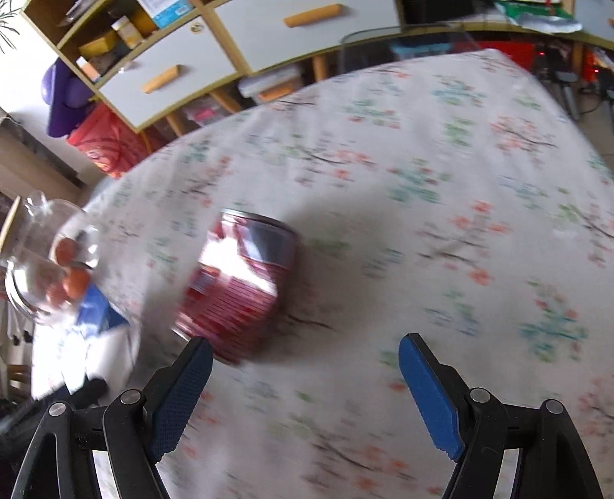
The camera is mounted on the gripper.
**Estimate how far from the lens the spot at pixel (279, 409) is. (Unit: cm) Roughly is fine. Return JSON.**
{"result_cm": 14}

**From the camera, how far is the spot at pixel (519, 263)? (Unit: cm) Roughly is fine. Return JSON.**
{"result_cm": 12}

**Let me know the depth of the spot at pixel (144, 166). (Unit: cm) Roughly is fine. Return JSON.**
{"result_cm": 32}

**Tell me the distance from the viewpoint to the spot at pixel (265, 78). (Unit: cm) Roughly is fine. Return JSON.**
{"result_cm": 56}

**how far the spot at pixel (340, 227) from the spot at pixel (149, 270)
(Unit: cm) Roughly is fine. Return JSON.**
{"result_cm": 18}

